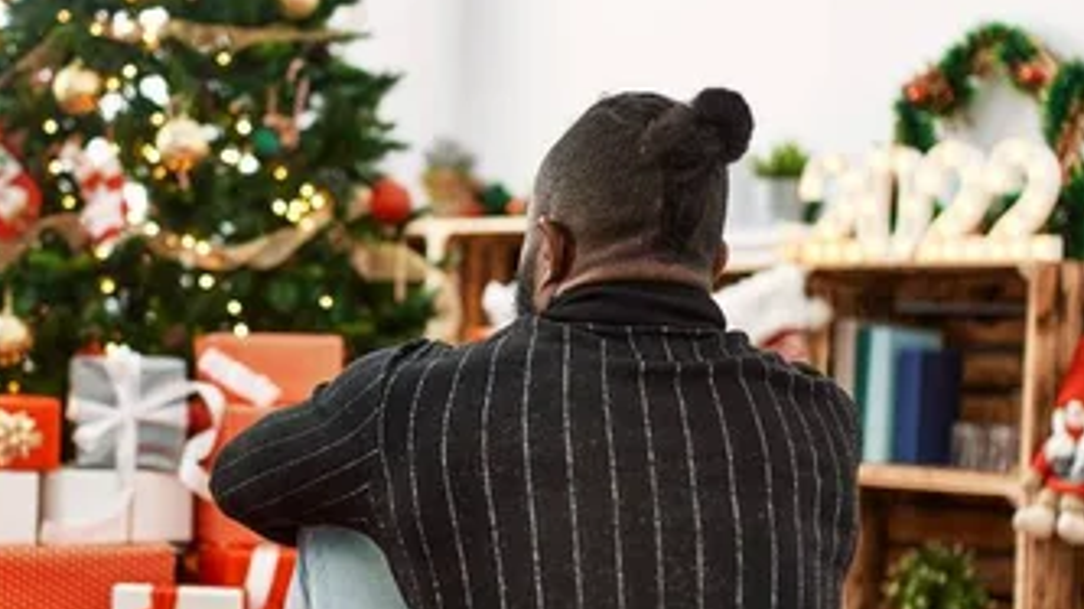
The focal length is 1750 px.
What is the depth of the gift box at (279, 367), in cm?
317.2
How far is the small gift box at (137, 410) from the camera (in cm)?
313.7
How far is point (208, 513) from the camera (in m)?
3.123
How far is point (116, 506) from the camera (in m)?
3.084
